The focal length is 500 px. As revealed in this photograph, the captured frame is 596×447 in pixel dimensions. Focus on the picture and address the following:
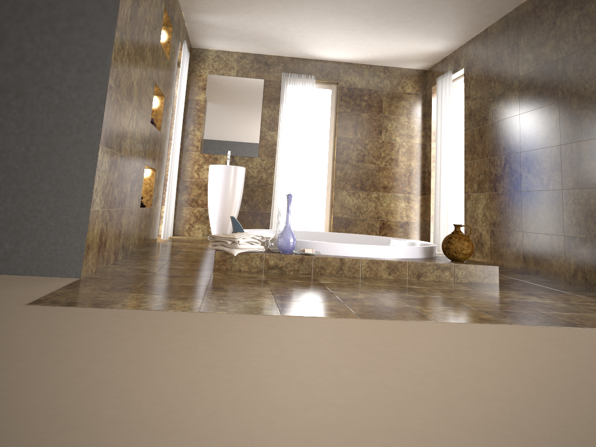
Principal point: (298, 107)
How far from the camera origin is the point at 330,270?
3.43m

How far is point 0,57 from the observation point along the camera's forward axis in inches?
111

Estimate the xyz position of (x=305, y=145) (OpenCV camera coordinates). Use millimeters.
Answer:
(106, 504, 6781)

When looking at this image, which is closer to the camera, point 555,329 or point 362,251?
point 555,329

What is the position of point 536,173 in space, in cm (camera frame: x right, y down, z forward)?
(207, 57, 436)

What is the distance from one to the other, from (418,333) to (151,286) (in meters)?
1.37

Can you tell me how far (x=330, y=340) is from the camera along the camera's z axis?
1.73m

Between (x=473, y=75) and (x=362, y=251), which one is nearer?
(x=362, y=251)

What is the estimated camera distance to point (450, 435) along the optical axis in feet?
3.39

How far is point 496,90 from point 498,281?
2.24m

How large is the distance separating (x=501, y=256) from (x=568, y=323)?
267 centimetres

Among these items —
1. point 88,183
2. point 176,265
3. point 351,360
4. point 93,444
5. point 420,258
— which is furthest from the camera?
point 420,258

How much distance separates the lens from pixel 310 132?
682 cm

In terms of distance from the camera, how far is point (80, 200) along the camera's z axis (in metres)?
2.74

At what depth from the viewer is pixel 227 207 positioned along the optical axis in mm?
6141

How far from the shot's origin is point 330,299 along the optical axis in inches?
98.9

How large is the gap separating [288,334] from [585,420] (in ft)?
3.04

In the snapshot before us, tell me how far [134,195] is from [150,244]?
1170mm

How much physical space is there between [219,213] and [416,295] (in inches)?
146

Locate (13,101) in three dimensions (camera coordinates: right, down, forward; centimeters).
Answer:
(-158, -3, 279)

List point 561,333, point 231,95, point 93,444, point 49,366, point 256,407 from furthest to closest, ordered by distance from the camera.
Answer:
1. point 231,95
2. point 561,333
3. point 49,366
4. point 256,407
5. point 93,444

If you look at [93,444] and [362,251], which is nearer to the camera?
[93,444]

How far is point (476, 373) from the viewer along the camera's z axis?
4.78 feet
